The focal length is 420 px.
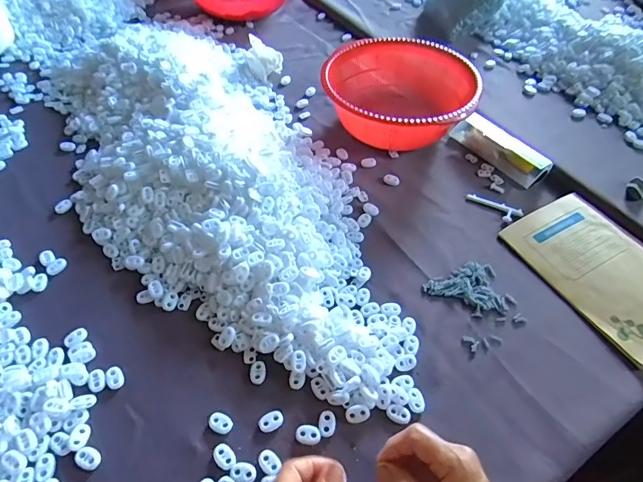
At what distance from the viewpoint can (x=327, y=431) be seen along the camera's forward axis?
0.384 meters

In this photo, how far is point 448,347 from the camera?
17.53 inches

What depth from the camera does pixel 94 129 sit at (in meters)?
0.661

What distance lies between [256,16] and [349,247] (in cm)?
65.8

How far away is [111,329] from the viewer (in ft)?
1.478

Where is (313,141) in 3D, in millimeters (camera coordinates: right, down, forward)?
(-14, -159, 667)

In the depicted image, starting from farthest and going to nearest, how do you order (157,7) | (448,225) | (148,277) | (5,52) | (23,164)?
(157,7), (5,52), (23,164), (448,225), (148,277)

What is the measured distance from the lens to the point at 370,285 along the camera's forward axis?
0.494 meters

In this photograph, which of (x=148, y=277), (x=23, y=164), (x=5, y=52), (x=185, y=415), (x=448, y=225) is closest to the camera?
(x=185, y=415)

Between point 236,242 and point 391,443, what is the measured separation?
26.3 centimetres

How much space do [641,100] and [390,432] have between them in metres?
0.715

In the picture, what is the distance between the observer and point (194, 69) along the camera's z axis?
684mm

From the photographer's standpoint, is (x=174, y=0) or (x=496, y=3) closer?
(x=496, y=3)

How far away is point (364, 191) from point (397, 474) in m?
0.375

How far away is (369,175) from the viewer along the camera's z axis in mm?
619

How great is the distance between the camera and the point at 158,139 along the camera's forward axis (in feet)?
1.899

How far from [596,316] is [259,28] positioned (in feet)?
2.906

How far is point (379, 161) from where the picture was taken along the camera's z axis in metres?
0.643

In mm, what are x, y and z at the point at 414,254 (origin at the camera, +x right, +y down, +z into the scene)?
(118, 17, 524)

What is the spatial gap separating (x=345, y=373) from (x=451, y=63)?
528mm

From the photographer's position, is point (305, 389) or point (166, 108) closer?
point (305, 389)

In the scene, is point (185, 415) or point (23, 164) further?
point (23, 164)

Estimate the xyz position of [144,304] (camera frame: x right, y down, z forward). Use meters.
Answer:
(-0.200, 0.071, 0.470)
